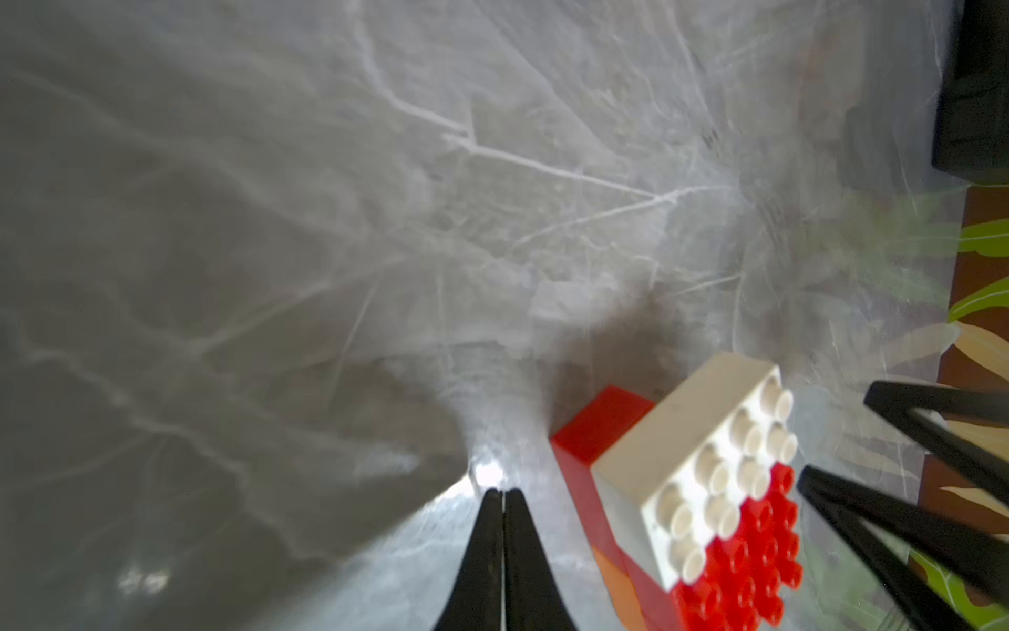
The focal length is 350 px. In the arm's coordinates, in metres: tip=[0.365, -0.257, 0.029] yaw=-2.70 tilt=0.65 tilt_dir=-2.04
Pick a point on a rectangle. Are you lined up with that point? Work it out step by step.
Rectangle: at (709, 491)
Spot straight below the gripper: (476, 485)
Offset right in the picture ≈ 0.050 m
Offset up in the picture ≈ 0.004 m
Picture right, in the arm's axes = (cos(yaw), sin(yaw)) = (cos(-2.70), sin(-2.70)) = (-0.904, -0.427)
Picture up, in the arm's axes = (-sin(yaw), cos(yaw)) = (0.427, -0.904)
Move = offset right · picture right + offset up · picture up = 0.050 · (-0.904, -0.427) + 0.004 · (0.427, -0.904) = (-0.043, -0.025) m
New position = tip + move = (0.365, -0.257) + (-0.043, -0.025) = (0.322, -0.282) m
Distance to move = √((-0.043)² + (-0.025)²) = 0.050 m
Lined up (within 0.02 m)? 0.050 ≥ 0.02, so no
